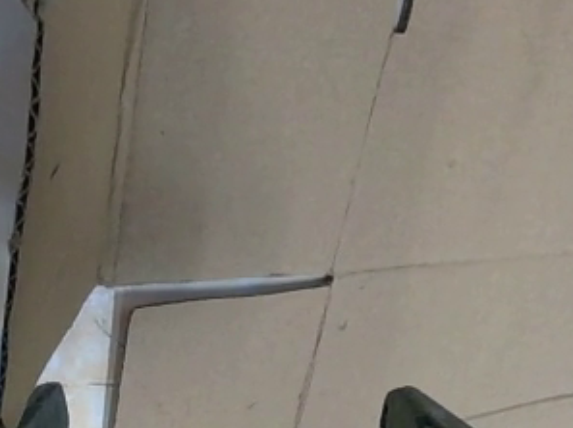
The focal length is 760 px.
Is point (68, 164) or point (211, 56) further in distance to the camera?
point (211, 56)

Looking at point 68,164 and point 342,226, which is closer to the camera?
point 68,164

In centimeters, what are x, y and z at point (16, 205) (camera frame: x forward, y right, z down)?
(14.3, -5.2, -0.2)

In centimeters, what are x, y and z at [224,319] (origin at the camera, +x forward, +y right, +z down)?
(18.3, -1.5, 2.6)

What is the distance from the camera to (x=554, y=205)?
242 millimetres

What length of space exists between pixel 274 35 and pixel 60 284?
69mm

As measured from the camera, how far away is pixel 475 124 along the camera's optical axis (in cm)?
20.7

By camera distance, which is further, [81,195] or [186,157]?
[186,157]

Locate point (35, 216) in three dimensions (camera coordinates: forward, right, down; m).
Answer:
(0.117, -0.040, 0.000)

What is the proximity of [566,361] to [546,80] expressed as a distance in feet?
0.390

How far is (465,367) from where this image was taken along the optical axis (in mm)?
249

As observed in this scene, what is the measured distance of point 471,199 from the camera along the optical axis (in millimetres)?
218

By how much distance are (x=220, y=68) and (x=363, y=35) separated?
37mm

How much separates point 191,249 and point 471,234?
9.2cm

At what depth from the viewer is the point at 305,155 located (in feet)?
0.586

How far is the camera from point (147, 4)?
0.145 meters

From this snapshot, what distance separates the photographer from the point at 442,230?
0.216 meters

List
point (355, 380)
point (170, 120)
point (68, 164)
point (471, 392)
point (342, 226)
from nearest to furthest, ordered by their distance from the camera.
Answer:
point (68, 164) < point (170, 120) < point (342, 226) < point (355, 380) < point (471, 392)

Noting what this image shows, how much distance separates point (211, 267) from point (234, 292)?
0.011 m

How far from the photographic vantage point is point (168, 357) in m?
0.178

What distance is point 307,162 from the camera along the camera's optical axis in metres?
0.180

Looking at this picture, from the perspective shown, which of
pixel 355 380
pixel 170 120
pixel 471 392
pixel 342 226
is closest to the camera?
pixel 170 120

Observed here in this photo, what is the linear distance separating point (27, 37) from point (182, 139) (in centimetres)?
3.8
